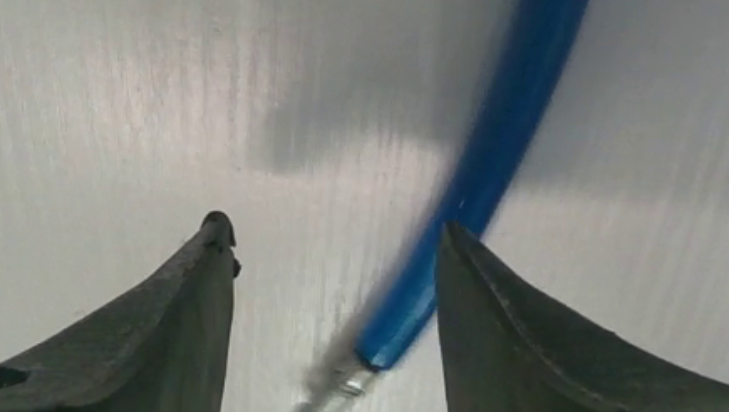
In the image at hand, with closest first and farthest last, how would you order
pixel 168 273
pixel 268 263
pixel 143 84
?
pixel 168 273 < pixel 143 84 < pixel 268 263

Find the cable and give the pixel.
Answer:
(542,37)

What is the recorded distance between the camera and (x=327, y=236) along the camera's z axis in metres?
0.173

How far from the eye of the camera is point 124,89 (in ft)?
0.520

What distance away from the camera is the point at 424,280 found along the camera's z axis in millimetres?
175

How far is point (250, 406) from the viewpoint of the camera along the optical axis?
210mm

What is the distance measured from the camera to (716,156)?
0.147 metres

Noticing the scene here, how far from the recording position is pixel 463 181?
15.9 centimetres

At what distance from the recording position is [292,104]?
155mm

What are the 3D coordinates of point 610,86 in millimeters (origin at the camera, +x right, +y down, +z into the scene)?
(48, -24, 142)

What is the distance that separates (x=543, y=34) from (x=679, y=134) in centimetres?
3.5

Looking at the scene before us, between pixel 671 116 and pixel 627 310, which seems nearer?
pixel 671 116

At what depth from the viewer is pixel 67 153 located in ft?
0.560

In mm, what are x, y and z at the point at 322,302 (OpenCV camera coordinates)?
(-11, 24, 184)

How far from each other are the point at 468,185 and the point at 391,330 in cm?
4.7

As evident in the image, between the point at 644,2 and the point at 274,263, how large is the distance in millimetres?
102

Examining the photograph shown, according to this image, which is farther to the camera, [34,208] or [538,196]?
[34,208]

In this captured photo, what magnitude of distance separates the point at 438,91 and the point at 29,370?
0.096 meters
